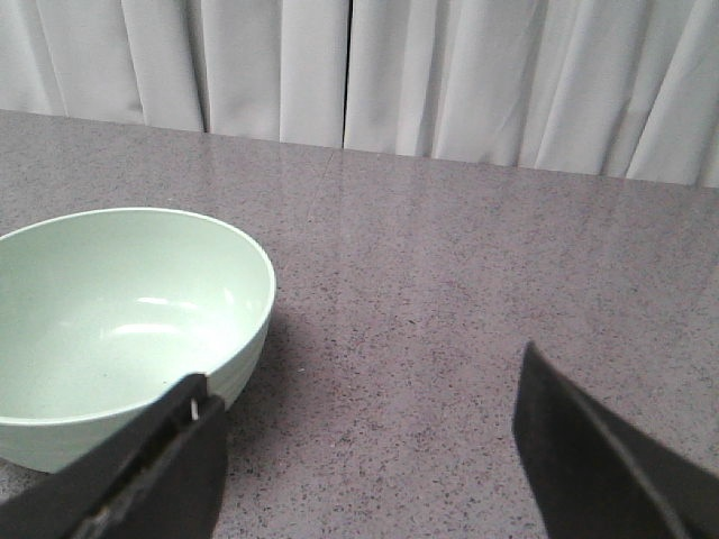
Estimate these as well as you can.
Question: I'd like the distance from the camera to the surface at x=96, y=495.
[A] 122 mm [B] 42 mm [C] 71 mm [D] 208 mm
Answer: C

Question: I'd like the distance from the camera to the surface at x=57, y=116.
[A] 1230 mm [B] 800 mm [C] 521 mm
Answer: B

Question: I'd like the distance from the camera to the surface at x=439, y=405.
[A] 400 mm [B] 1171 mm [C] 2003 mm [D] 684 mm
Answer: A

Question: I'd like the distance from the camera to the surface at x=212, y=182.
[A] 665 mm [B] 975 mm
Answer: A

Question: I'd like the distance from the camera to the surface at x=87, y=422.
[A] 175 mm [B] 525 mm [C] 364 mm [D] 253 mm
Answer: D

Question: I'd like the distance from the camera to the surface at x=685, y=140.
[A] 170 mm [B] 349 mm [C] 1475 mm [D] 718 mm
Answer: D

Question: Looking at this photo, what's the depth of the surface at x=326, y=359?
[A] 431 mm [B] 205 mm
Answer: A

